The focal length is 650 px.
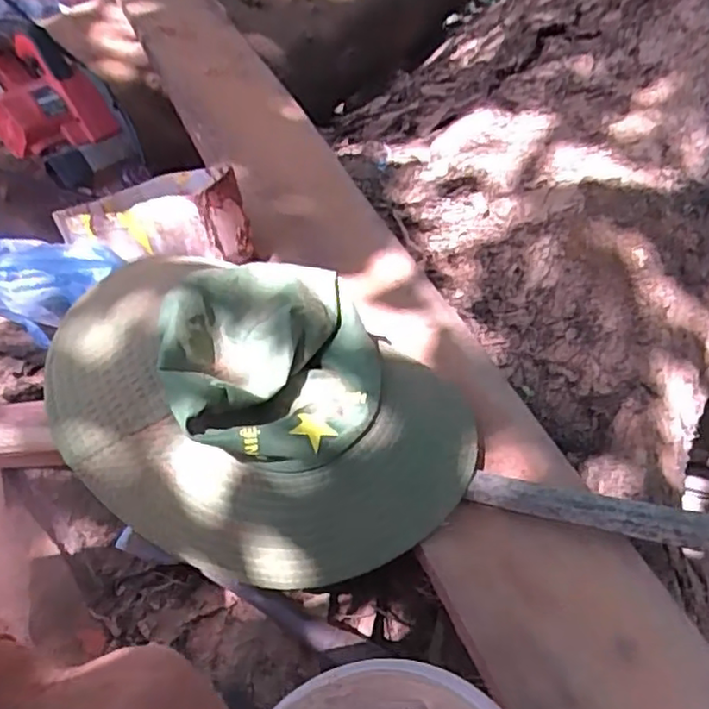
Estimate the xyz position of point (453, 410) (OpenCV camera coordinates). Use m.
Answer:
(0.081, 0.048, 0.536)

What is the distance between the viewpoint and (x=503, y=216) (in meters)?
0.845

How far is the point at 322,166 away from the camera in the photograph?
95.6 centimetres

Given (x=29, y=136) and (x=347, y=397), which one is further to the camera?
(x=29, y=136)

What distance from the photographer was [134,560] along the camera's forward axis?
1.654 ft

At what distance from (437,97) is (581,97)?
314 mm

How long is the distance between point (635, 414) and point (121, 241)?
1.788ft

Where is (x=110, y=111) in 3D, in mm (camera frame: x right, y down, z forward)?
(-357, -348, 1010)

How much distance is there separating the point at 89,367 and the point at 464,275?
45.6 cm

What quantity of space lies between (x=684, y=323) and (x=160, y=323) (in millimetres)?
603

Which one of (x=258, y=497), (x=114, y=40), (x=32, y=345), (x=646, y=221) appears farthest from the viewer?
(x=114, y=40)

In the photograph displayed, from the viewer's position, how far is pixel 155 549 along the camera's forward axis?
49.3cm

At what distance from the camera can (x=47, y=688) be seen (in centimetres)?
24.3

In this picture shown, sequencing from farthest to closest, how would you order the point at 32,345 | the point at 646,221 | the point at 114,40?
1. the point at 114,40
2. the point at 646,221
3. the point at 32,345

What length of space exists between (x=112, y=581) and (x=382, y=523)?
0.713 ft

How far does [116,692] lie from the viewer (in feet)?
0.746

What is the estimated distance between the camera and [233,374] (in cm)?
50.9

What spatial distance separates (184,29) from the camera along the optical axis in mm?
1073

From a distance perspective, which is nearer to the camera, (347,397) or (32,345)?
(347,397)

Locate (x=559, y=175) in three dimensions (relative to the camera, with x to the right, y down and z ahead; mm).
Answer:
(262, -223, 871)

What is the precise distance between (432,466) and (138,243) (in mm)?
360

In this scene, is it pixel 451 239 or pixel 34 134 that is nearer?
pixel 451 239

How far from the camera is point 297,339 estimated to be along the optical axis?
1.689ft
